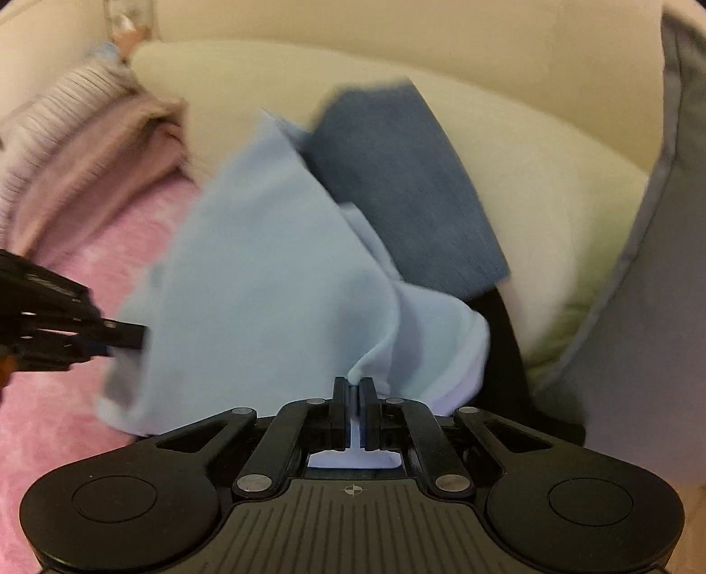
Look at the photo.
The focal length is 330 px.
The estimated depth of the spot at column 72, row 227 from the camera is 51.2 cm.
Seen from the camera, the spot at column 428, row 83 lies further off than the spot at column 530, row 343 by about 4.2 cm.
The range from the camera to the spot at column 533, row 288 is 25.6 cm.
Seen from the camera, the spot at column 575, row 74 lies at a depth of 27.1 cm.
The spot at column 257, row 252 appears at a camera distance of 21.8 cm.
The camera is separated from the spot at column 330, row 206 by 21.9 cm.
